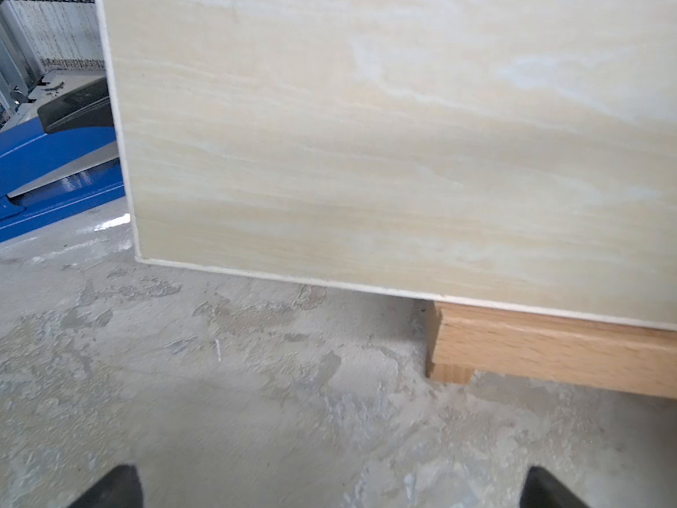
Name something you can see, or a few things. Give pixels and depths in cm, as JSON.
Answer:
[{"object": "blue stapler", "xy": [13, 183], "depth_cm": 22.3}]

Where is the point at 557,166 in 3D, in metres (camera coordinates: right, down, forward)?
(0.072, -0.027, 0.130)

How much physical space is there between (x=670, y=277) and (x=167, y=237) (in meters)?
0.189

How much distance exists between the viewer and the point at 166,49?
0.417 feet

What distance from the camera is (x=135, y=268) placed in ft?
0.726

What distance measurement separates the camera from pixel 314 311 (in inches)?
8.14

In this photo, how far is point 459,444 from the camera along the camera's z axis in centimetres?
16.7

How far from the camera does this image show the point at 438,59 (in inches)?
4.76

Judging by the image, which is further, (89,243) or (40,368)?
(89,243)

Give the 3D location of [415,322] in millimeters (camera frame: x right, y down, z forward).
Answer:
(40, 34, 205)

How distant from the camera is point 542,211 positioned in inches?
5.37

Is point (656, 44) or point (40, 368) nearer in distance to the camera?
point (656, 44)

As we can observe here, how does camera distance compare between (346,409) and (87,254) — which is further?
(87,254)

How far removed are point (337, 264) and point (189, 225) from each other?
0.060 meters

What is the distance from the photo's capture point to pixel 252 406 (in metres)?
0.174

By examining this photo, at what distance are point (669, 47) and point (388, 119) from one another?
0.082 metres

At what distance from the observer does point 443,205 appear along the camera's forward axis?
0.139 metres

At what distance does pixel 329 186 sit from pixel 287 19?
50 millimetres
